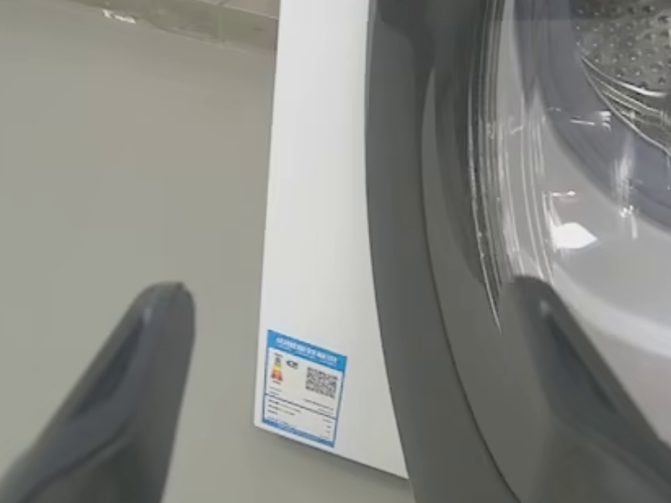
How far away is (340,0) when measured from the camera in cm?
50.1

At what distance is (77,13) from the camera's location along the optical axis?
4.839 feet

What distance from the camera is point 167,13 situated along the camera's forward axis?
141.1 centimetres

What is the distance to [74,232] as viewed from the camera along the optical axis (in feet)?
3.308

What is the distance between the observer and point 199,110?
1.277 metres

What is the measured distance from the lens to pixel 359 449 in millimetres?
714

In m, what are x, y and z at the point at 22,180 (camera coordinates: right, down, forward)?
(-0.421, -0.095, 1.080)

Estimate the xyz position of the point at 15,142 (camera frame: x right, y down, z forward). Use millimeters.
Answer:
(-456, -154, 1146)

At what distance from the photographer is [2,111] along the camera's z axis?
1.207m

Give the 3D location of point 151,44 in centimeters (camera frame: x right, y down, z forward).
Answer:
(-32.5, -36.4, 141.4)

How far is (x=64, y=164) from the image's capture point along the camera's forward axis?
1.117 meters

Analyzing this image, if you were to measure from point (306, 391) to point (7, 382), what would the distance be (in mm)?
318

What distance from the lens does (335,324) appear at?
2.126 ft

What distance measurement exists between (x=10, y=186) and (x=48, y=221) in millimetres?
95

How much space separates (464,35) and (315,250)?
225 mm
